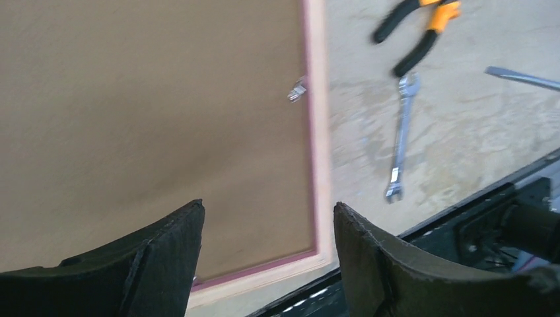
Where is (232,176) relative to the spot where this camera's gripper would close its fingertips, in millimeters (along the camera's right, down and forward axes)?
(-32, -13, 74)

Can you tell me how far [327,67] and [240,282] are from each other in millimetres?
197

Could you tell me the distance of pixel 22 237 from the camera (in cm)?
17.5

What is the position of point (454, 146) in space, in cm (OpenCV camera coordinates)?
(20.1, -1.7, 33.3)

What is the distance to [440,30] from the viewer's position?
27.4cm

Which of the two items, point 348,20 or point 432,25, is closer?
point 348,20

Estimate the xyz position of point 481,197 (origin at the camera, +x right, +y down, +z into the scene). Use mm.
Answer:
(260, 48, 371)

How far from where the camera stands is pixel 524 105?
0.372m

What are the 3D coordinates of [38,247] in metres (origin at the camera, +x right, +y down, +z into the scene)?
(-0.157, 0.055, 0.179)

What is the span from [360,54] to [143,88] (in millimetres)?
185

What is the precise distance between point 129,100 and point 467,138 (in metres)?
0.358

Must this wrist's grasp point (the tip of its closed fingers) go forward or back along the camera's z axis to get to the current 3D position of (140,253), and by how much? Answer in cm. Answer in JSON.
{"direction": "back", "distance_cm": 6.8}

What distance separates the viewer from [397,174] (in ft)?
0.991

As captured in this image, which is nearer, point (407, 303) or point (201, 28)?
point (407, 303)

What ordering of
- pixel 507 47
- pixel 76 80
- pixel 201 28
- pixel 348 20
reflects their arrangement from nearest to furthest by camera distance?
pixel 76 80
pixel 201 28
pixel 348 20
pixel 507 47

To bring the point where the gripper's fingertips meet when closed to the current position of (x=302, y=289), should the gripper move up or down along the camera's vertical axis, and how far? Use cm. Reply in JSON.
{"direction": "down", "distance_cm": 10.6}

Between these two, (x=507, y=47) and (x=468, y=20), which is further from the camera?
(x=507, y=47)

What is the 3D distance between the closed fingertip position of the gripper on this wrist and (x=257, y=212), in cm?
9.1

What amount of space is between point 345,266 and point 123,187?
0.156 metres

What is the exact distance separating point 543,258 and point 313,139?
34.0cm

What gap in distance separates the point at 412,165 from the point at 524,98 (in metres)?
0.202

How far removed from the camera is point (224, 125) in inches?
8.34

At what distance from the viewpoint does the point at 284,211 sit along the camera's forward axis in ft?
0.810

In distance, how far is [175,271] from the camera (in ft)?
0.346

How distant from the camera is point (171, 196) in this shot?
20.6 centimetres

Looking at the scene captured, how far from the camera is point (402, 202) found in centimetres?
31.6

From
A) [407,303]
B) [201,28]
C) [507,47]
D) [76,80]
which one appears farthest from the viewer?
[507,47]
